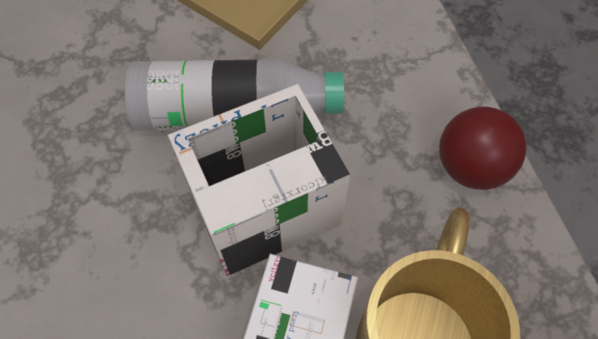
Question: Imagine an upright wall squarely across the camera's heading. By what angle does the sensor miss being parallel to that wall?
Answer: 63°

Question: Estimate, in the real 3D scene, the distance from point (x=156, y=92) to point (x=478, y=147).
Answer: 21.6cm

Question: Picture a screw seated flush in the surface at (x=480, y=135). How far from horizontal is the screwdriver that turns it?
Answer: 67°

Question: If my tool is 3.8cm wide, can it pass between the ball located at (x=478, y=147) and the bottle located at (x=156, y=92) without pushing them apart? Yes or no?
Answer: yes

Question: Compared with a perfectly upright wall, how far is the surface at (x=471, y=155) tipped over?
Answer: 40°

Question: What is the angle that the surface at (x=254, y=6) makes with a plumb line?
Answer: 90°

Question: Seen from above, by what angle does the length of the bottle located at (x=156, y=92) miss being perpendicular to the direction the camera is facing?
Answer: 1°

